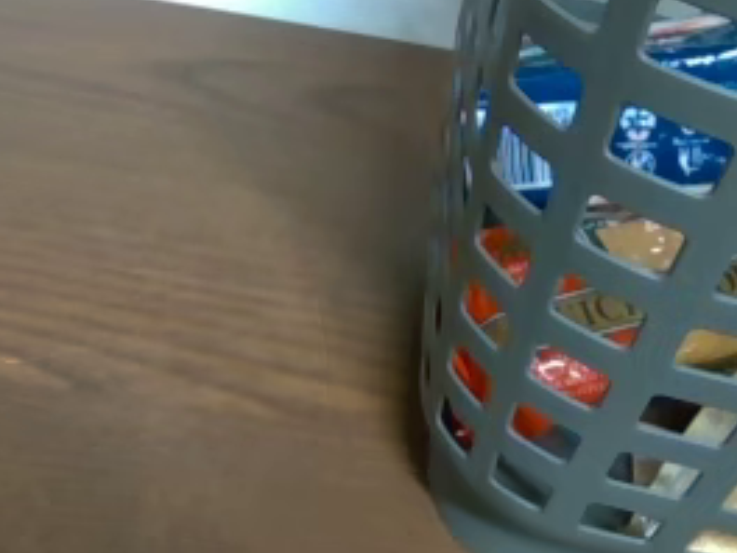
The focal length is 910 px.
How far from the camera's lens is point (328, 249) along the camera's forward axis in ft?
1.350

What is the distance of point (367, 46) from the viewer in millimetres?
596

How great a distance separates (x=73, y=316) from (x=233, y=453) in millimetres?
87

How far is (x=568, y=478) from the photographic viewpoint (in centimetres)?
25.9

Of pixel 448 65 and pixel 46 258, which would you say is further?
pixel 448 65

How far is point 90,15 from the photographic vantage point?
1.795 feet

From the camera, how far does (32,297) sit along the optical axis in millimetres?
347

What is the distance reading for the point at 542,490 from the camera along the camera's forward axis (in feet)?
0.908

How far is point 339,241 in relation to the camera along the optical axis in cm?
41.9

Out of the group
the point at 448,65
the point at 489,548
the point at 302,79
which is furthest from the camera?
the point at 448,65

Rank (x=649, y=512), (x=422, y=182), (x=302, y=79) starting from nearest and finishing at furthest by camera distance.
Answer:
(x=649, y=512) < (x=422, y=182) < (x=302, y=79)

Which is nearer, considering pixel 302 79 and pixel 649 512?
pixel 649 512

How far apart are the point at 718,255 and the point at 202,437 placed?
18.6 cm

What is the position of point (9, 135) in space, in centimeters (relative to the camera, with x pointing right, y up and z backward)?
(-17.4, 6.9, -42.9)

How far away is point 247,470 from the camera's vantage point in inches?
12.04

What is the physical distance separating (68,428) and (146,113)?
21.9 centimetres

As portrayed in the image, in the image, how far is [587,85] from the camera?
187 millimetres

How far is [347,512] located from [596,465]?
0.291ft

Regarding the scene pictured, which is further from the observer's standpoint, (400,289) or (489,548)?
(400,289)

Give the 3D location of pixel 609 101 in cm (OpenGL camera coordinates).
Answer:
(4.9, 3.6, -18.5)

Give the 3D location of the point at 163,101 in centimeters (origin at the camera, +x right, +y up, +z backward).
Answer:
(-11.2, 9.5, -48.4)

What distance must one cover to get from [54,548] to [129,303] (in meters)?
0.113

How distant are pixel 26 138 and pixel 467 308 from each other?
270 mm
